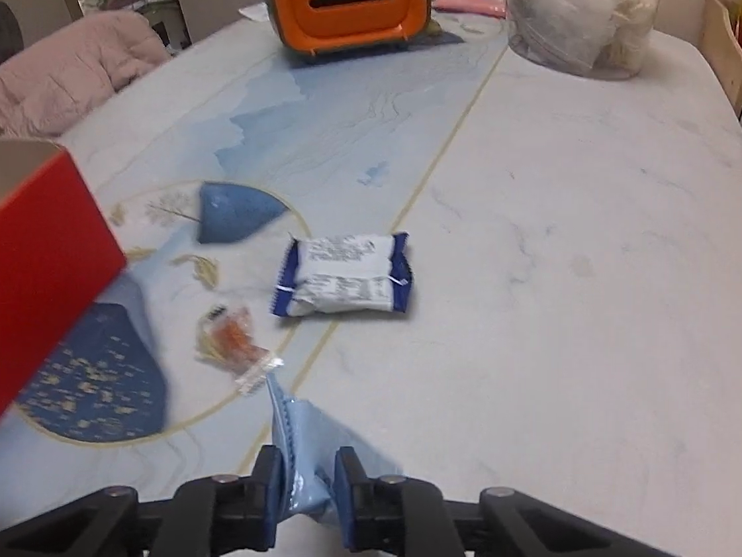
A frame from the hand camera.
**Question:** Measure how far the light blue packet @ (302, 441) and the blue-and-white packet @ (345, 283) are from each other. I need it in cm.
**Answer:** 15.6

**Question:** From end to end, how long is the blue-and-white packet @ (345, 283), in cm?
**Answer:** 8.2

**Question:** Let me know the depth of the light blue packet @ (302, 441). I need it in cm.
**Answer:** 14.6

